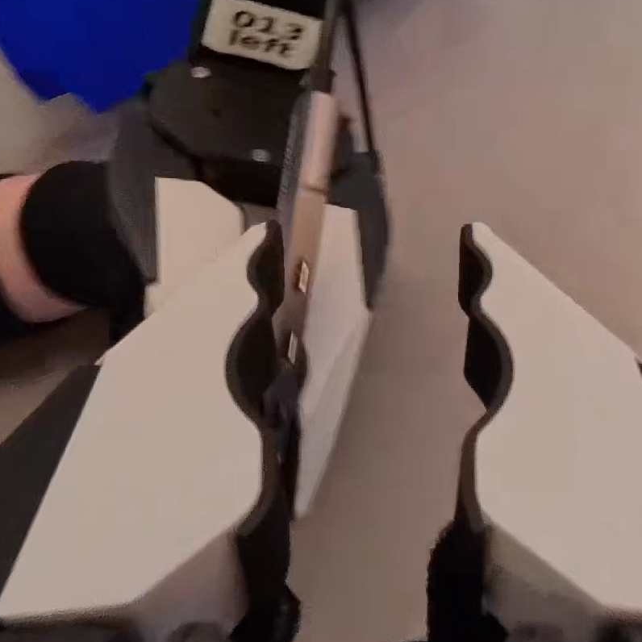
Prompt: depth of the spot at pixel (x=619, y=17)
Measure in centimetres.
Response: 33.3 centimetres

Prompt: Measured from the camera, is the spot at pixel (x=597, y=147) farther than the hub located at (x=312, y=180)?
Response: yes

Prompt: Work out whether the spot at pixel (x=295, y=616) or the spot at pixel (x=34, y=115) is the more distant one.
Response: the spot at pixel (x=34, y=115)

